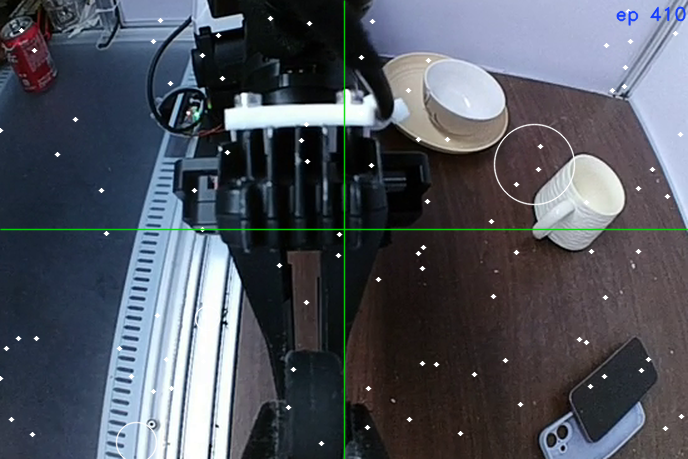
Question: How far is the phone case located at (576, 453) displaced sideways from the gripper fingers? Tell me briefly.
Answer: Approximately 28.3 cm to the right.

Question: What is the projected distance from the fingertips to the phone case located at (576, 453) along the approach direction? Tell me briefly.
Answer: Something like 14.2 cm.

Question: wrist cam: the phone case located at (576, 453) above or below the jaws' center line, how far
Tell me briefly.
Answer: Move 30.3 cm down.

